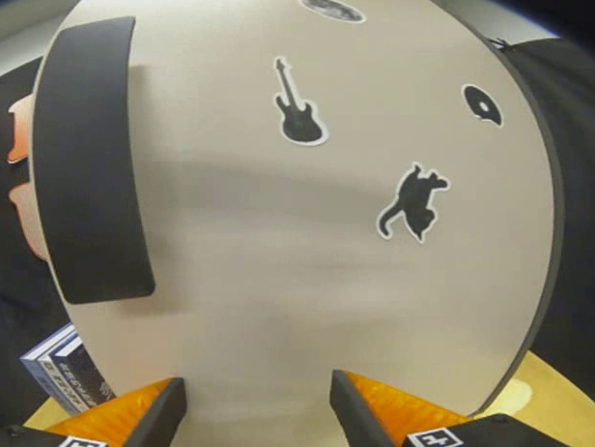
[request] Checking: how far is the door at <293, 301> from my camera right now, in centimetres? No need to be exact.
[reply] 13 cm
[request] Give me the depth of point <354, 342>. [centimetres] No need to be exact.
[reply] 15 cm
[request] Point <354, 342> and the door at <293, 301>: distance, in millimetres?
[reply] 46 mm
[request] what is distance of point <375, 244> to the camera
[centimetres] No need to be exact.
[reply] 14 cm
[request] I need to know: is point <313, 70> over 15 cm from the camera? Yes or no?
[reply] no
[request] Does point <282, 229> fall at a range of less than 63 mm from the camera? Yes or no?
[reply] no
